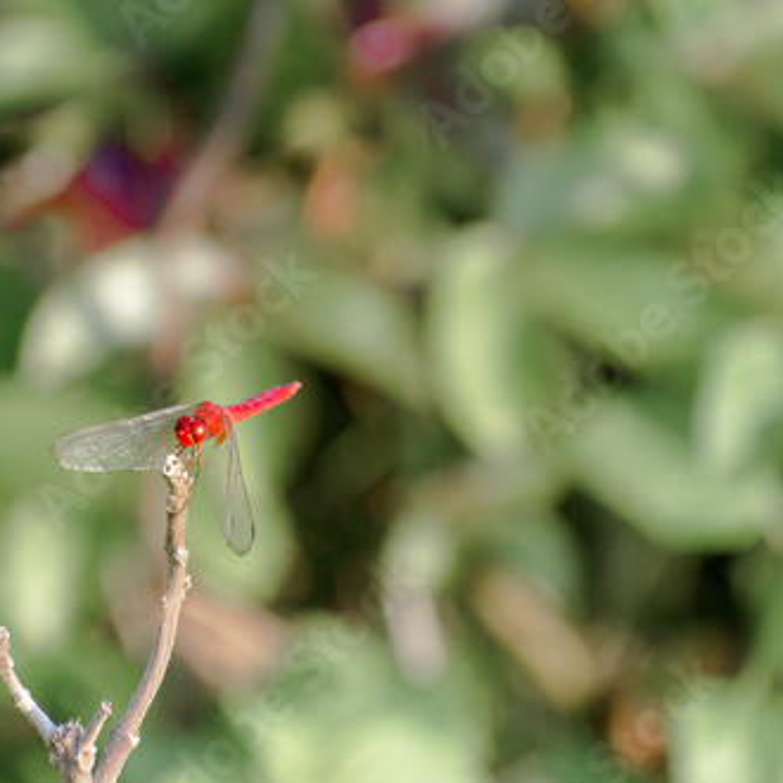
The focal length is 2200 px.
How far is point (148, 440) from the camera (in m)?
0.472
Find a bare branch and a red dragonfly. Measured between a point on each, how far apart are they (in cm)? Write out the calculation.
Bare branch: pixel (162, 637), depth ≈ 39.5 cm
Red dragonfly: pixel (186, 442), depth ≈ 45.8 cm
Offset in the image plane ≈ 3.4 cm
Depth offset = 45.8 - 39.5 = 6.3 cm
Distance = √(offset in the image plane² + depth offset²) = √(3.4² + 6.3²) = 7.2 cm
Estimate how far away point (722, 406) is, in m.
0.677
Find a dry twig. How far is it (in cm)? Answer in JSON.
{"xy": [126, 729], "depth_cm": 39.6}
